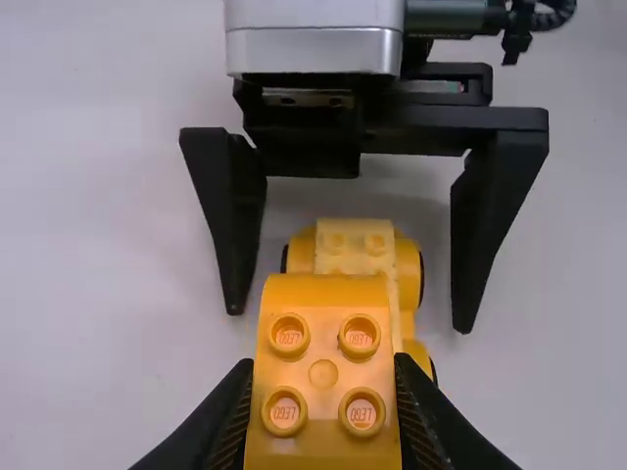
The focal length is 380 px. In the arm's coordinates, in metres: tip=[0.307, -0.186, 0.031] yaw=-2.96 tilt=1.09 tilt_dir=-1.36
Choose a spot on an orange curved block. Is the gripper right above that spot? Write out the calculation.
Orange curved block: pixel (323, 367)
Spot straight below the gripper: (323, 377)
Error right in the picture ≈ 0.001 m
Error up in the picture ≈ -0.001 m
Picture right, in the arm's axes = (cos(yaw), sin(yaw)) = (cos(-2.96), sin(-2.96)) = (-0.984, -0.181)
Picture up, in the arm's axes = (-sin(yaw), cos(yaw)) = (0.181, -0.984)
Move = error right × picture right + error up × picture up = 0.001 × (-0.984, -0.181) + (-0.001) × (0.181, -0.984) = (-0.001, 0.001) m
Target = tip + move = (0.307, -0.186) + (-0.001, 0.001) = (0.306, -0.185) m
Distance to move = √((-0.001)² + 0.001²) = 0.001 m
Lined up (within 0.02 m)? 0.001 < 0.02, so yes
